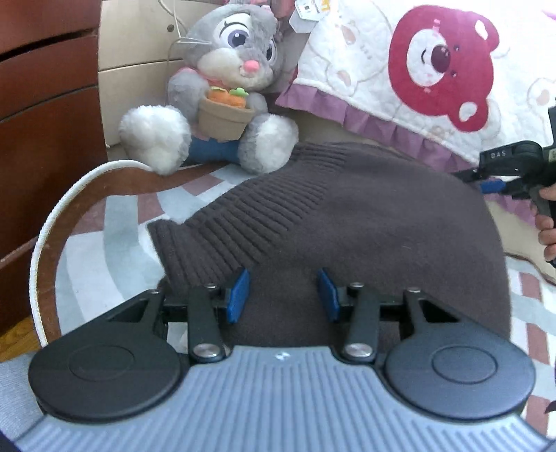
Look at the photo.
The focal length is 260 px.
<question>What distance separates the surface at column 495, row 163 from the checked rug at pixel column 101, row 243, in centimetres? Roughly is fine.</question>
<answer>43 centimeters</answer>
<question>What's the camera's distance to the surface at column 329, row 105, in centimetres? Roughly is fine.</question>
<answer>42 centimeters</answer>
<question>Say the depth of the checked rug at pixel column 101, row 243. Use centimetres. Roughly is fine.</question>
<answer>24 centimeters</answer>
<question>The purple frill at pixel column 370, row 123 or the grey plush rabbit at pixel column 189, row 93, farther from camera?</question>
<answer>The purple frill</answer>
<question>What's the distance from my viewpoint to the surface at column 116, row 136, in centimetres? Roughly is fine.</question>
<answer>44 centimeters</answer>
<question>The purple frill at pixel column 370, row 123 is how far from the grey plush rabbit at pixel column 189, row 93, in centimetres? Roughly is fine.</question>
<answer>34 centimeters</answer>
<question>Give the depth of the surface at column 163, row 207 relative to the camera. Use centimetres. Roughly is fine.</question>
<answer>38 centimeters</answer>
